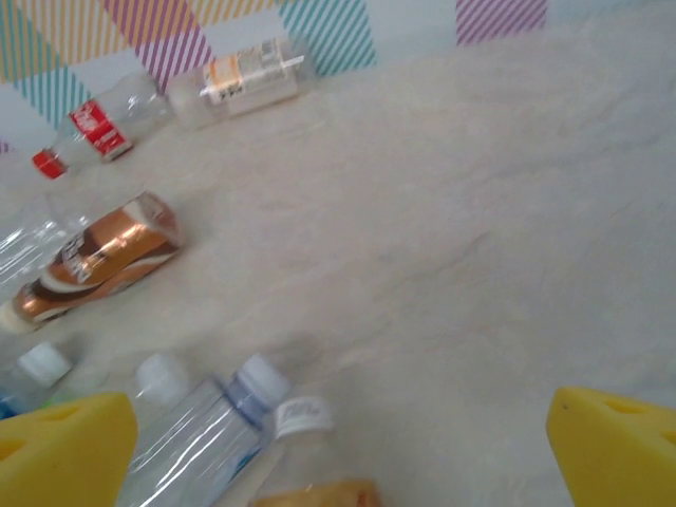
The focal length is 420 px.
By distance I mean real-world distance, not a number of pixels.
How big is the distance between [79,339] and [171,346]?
93mm

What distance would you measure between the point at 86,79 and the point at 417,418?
52.5cm

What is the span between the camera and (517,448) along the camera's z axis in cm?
22.0

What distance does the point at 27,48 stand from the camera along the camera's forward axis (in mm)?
464

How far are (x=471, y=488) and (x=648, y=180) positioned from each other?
24.0 centimetres

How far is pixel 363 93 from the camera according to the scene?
0.428 meters

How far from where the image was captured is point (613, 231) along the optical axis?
0.273 metres

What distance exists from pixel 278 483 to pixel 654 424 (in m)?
0.219

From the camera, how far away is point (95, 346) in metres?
0.336

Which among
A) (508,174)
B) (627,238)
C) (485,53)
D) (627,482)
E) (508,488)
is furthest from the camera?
(485,53)

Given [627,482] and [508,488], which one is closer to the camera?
[627,482]

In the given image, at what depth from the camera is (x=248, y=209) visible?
37.7cm

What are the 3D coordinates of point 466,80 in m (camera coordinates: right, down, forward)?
(0.128, -0.167, 0.396)

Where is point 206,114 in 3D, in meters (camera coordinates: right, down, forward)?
(-0.137, -0.152, 0.447)

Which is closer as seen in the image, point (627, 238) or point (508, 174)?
point (627, 238)

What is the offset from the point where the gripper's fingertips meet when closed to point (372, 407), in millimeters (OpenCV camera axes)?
(22, 58, 160)

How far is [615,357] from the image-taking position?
23.2cm

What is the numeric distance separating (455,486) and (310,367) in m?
0.111

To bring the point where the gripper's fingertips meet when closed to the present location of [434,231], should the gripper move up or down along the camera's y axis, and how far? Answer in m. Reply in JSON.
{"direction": "up", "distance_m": 0.052}

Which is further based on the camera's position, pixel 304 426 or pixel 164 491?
pixel 164 491

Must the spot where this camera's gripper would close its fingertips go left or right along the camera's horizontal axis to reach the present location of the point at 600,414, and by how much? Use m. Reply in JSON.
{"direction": "right", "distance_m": 0.048}

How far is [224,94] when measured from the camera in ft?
1.393

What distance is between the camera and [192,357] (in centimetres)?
30.6

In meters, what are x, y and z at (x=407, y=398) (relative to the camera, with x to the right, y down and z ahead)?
(0.045, 0.087, 0.250)

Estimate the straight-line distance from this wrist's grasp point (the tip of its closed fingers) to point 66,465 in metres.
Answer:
0.052

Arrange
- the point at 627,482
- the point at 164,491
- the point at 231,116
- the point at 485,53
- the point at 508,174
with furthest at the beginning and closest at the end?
the point at 231,116
the point at 485,53
the point at 508,174
the point at 164,491
the point at 627,482

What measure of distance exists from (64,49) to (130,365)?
378 millimetres
